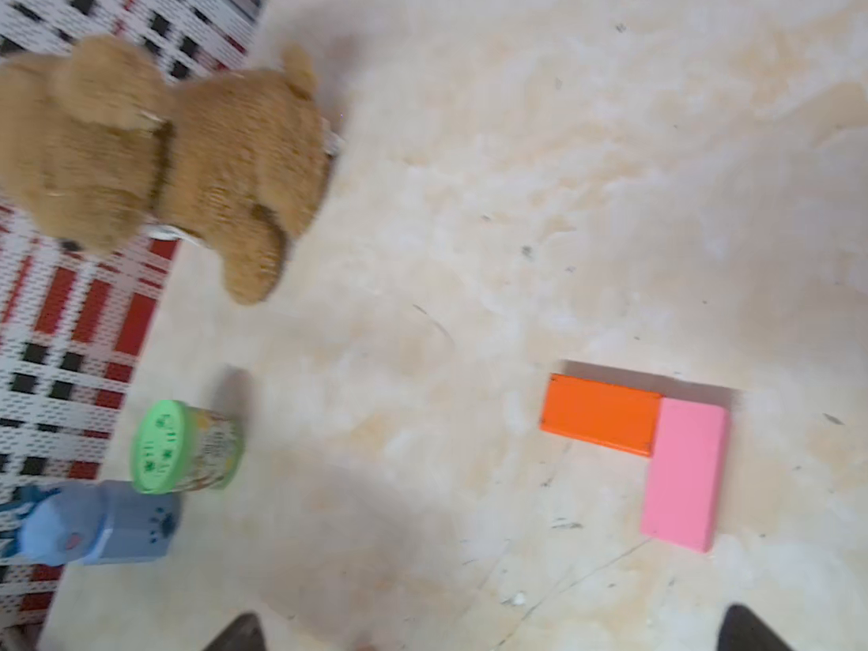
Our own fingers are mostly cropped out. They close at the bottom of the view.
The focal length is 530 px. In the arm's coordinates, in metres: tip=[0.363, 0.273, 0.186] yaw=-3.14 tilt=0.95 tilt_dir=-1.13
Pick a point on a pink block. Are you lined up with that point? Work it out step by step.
Pink block: pixel (694, 426)
Spot straight below the gripper: (686, 601)
Offset right in the image ≈ 0.016 m
Offset up in the image ≈ 0.070 m
Image right, in the arm's axes = (cos(yaw), sin(yaw)) = (cos(-3.14), sin(-3.14)) = (-1.000, -0.002)
Image up, in the arm's axes = (-sin(yaw), cos(yaw)) = (0.002, -1.000)
Move = offset right × image right + offset up × image up = 0.016 × (-1.000, -0.002) + 0.070 × (0.002, -1.000) = (-0.016, -0.070) m
New position = tip + move = (0.363, 0.273) + (-0.016, -0.070) = (0.347, 0.203) m
Distance to move = √((-0.016)² + (-0.070)²) = 0.072 m
Lined up (within 0.02 m)? 0.072 ≥ 0.02, so no
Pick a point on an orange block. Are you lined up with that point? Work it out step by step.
Orange block: pixel (599, 412)
Spot straight below the gripper: (686, 601)
Offset right in the image ≈ -0.028 m
Offset up in the image ≈ 0.081 m
Image right, in the arm's axes = (cos(yaw), sin(yaw)) = (cos(-3.14), sin(-3.14)) = (-1.000, -0.002)
Image up, in the arm's axes = (-sin(yaw), cos(yaw)) = (0.002, -1.000)
Move = offset right × image right + offset up × image up = -0.028 × (-1.000, -0.002) + 0.081 × (0.002, -1.000) = (0.028, -0.081) m
New position = tip + move = (0.363, 0.273) + (0.028, -0.081) = (0.391, 0.192) m
Distance to move = √(0.028² + (-0.081)²) = 0.086 m
Lined up (within 0.02 m)? 0.086 ≥ 0.02, so no
